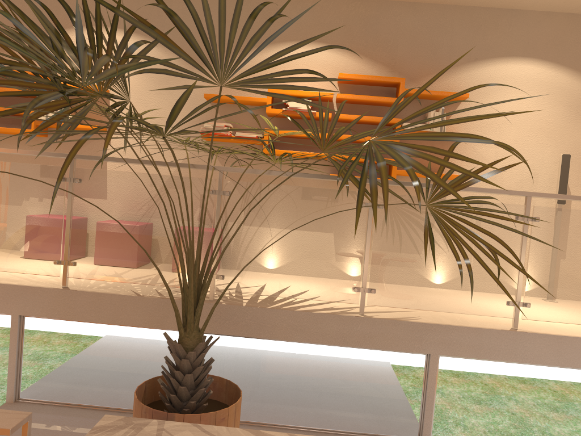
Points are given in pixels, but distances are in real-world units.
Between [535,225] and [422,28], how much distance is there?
2275 millimetres

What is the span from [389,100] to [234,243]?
205 cm

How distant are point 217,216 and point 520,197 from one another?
2911 mm

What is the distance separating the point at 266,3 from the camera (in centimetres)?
186

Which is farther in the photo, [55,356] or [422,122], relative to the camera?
[55,356]

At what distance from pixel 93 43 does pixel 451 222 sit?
1900 millimetres

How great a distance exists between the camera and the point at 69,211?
11.1ft

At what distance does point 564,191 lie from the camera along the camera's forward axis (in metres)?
4.46

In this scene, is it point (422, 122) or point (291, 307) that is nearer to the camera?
point (422, 122)

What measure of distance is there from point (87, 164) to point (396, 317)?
10.6 ft

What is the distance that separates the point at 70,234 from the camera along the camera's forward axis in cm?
335

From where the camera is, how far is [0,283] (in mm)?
3369

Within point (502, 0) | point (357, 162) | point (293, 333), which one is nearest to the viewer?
point (357, 162)

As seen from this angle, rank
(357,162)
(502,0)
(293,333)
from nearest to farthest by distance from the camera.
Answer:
(357,162), (293,333), (502,0)

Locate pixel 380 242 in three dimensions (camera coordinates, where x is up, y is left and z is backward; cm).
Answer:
(-16, -59, -327)

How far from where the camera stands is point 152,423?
2.31 meters

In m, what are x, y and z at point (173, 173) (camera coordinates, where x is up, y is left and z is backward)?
(0.42, 1.11, -4.75)

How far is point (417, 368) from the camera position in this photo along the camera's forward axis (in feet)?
10.8

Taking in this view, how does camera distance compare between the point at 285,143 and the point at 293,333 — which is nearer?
the point at 293,333

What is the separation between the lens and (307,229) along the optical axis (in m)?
3.29

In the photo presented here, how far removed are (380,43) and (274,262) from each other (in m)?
2.49

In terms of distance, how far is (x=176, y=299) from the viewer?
131 inches

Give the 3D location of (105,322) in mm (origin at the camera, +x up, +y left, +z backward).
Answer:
(-694, 1228, -3335)
